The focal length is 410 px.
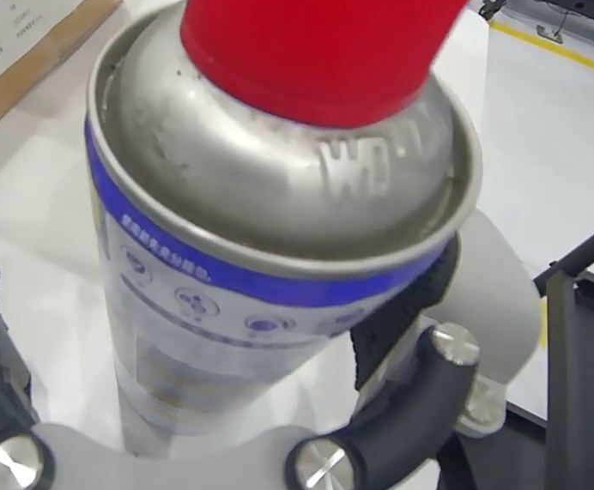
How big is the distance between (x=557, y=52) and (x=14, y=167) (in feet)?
7.944

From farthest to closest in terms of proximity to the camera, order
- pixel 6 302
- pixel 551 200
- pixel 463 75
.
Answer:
pixel 551 200 → pixel 463 75 → pixel 6 302

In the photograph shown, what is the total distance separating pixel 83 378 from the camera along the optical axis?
0.567ft

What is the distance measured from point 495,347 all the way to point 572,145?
181.0cm

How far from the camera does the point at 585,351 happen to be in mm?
552

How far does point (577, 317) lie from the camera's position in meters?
0.576

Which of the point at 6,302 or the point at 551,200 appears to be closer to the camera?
the point at 6,302

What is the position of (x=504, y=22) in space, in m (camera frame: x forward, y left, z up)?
(2.085, -0.997, 1.064)

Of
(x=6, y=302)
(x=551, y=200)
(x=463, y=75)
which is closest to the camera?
(x=6, y=302)

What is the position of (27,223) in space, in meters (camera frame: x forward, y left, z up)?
(0.197, 0.147, 0.009)

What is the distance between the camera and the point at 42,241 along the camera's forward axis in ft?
0.641

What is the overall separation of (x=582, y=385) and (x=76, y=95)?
585mm

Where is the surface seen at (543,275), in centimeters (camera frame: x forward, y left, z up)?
(61.3, -31.1, -3.8)

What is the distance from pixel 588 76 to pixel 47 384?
2.402 metres

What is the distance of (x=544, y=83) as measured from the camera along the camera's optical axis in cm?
181.9

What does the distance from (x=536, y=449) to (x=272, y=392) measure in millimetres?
831

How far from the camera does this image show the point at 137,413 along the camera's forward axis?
17.0 centimetres

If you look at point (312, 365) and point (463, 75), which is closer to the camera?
point (312, 365)

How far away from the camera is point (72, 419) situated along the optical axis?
0.538 ft

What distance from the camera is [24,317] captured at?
0.175m

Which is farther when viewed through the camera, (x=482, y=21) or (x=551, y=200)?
(x=551, y=200)

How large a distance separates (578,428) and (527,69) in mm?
1785

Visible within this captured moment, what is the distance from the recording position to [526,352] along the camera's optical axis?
8.8 centimetres
